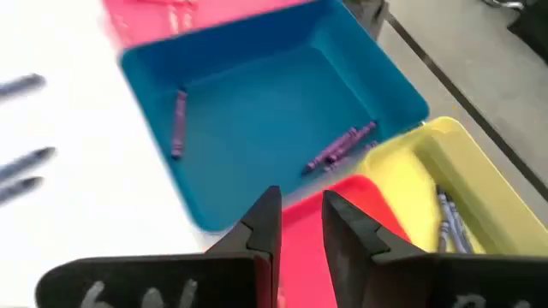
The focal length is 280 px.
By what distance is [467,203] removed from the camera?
298mm

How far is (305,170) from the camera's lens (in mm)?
297

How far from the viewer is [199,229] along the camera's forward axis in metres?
0.25

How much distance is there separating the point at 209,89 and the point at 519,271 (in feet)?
1.05

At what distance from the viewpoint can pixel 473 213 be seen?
29.5cm

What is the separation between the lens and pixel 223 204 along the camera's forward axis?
0.27 metres

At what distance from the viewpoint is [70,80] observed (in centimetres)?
29.6

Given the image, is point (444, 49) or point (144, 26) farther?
point (444, 49)

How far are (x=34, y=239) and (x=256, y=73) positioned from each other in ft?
0.89

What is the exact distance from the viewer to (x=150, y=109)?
287mm

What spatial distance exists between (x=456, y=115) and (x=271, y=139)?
157.0 centimetres

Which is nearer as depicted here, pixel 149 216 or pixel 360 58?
pixel 149 216

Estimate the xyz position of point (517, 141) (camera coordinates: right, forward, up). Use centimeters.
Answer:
(131.8, 149.8, 7.6)

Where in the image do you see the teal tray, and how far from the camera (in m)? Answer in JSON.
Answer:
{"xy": [274, 111], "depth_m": 0.326}

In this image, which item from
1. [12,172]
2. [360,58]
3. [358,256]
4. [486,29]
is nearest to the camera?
[358,256]

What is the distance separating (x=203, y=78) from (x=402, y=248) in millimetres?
306

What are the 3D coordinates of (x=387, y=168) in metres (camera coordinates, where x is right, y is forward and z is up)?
(0.128, 0.318, -0.014)

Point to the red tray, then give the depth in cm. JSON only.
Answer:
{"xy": [312, 265], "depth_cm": 24.3}

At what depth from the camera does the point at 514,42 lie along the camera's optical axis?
188.7 centimetres
